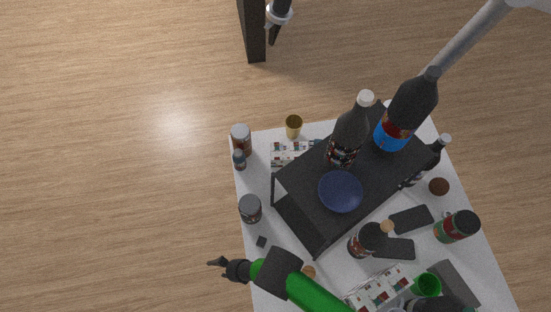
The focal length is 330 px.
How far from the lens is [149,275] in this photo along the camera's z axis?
5.376 ft

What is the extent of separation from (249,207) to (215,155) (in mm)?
963

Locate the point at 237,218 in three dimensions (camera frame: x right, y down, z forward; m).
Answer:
(-0.203, 0.331, 1.771)

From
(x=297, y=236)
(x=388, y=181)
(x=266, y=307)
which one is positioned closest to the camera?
(x=388, y=181)

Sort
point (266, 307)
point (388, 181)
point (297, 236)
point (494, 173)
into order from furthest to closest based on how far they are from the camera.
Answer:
point (494, 173) > point (297, 236) > point (266, 307) > point (388, 181)

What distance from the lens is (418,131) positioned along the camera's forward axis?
128.5 cm

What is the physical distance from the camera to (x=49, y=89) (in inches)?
82.89

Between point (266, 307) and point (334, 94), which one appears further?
point (334, 94)

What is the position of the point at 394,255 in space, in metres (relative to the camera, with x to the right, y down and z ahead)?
(0.386, 0.323, 1.072)

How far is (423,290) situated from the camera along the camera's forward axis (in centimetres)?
103.3

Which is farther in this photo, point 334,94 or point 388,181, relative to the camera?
point 334,94

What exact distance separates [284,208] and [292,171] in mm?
277

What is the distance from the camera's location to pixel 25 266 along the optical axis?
1645 mm

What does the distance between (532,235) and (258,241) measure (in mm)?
1591

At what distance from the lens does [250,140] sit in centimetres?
113.4

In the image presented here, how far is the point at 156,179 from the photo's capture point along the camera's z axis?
185.8 cm

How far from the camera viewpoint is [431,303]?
2.741 ft

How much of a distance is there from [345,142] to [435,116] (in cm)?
159.1

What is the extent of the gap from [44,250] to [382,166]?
5.624ft

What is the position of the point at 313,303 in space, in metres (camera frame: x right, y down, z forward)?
(0.075, 0.290, 0.654)

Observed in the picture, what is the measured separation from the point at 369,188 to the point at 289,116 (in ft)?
1.46

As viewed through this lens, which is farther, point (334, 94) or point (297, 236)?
point (334, 94)

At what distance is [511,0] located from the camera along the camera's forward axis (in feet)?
2.19
